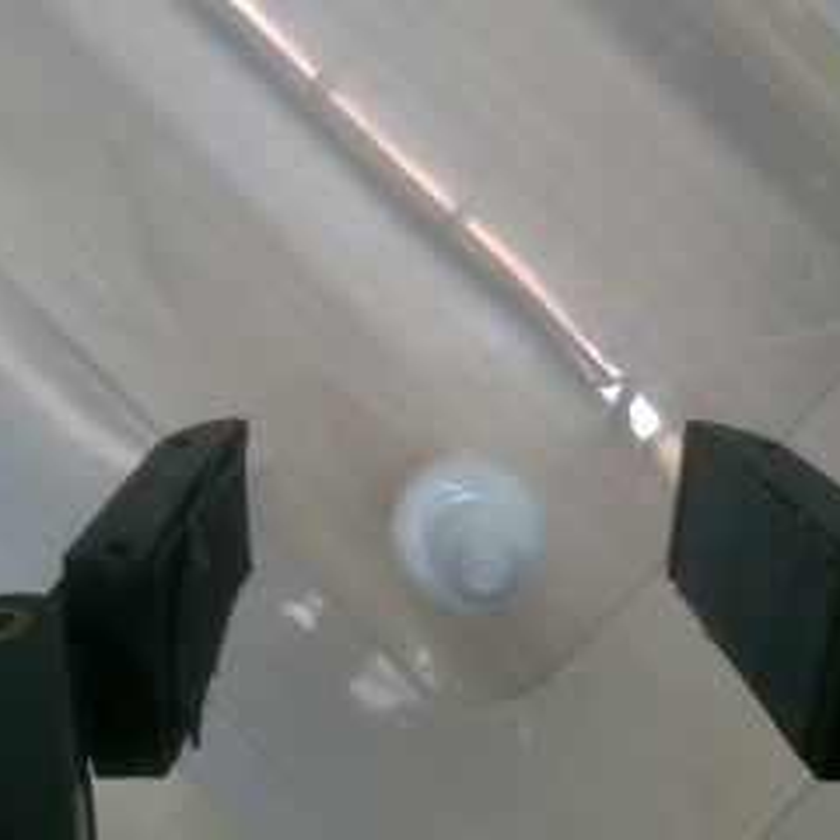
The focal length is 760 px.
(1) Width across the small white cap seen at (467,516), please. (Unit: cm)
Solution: About 4.1 cm across.
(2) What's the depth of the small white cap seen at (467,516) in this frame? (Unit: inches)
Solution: Around 8.0 in.
